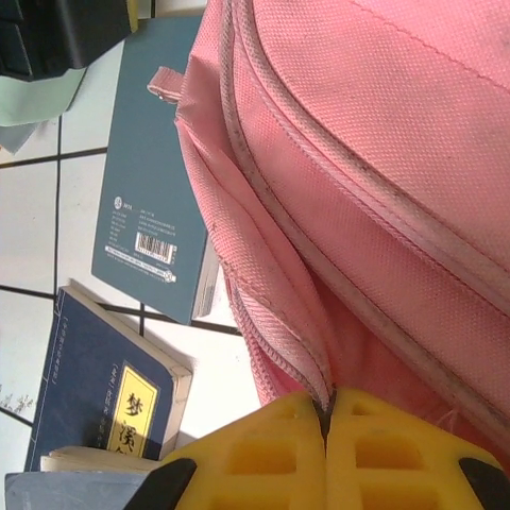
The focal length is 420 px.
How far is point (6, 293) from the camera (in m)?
0.337
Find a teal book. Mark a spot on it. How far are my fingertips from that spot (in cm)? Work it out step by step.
Where the fingertips would meet: pixel (325, 414), depth ≈ 9.3 cm
Teal book: pixel (153, 159), depth ≈ 22.0 cm
Forward = object depth - fingertip depth = 22.0 - 9.3 = 12.7 cm
Right of the fingertips ≈ -8.8 cm
Down from the fingertips ≈ -8.7 cm
Distance = √(forward² + right² + down²) = √(12.7² + (-8.8)² + (-8.7)²) = 17.7 cm
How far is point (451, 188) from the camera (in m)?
0.110
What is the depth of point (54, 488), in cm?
21.7
